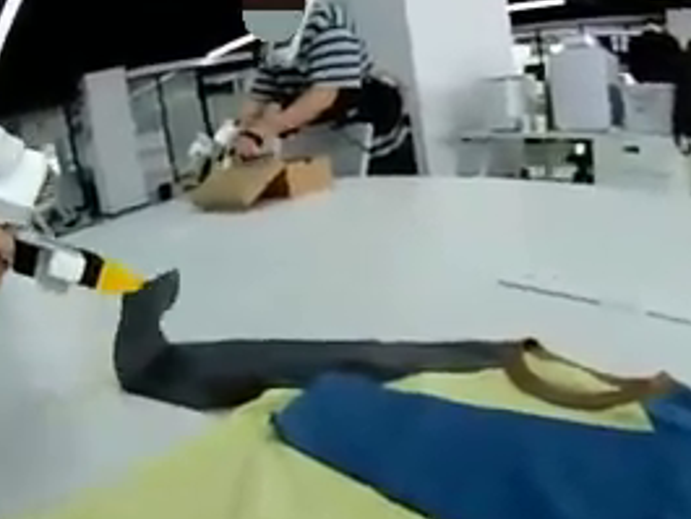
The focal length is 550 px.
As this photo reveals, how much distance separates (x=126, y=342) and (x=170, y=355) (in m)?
0.064

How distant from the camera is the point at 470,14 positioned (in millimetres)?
3048

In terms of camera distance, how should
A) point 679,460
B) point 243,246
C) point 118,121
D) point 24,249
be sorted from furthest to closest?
point 118,121 > point 243,246 > point 24,249 > point 679,460

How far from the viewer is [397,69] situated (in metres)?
2.951

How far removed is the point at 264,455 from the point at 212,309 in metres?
0.354

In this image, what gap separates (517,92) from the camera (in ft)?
8.583

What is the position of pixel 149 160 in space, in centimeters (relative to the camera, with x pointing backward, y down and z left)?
(-589.4, -115.6, 218.4)

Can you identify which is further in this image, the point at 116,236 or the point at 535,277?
the point at 116,236

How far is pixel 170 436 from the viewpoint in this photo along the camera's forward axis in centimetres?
40.0

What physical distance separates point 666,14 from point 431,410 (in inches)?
262.97

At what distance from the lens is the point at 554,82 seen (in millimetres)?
2381

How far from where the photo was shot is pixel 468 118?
296.7cm

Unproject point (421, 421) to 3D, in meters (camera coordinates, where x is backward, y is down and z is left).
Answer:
(-0.354, 0.107, -0.050)

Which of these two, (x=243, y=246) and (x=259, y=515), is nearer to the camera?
(x=259, y=515)

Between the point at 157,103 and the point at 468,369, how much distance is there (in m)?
6.189

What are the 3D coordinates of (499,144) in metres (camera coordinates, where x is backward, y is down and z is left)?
(-3.021, -0.668, -0.861)

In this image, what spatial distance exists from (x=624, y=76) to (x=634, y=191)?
5.165 ft

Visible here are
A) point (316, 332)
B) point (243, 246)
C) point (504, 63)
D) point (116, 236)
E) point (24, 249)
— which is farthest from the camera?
point (504, 63)

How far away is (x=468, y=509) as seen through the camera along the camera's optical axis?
271 mm

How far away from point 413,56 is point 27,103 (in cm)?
462.0

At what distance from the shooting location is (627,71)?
86.83 inches

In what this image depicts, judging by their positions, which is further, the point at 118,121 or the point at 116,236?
the point at 118,121

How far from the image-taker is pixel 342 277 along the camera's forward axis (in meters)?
0.715
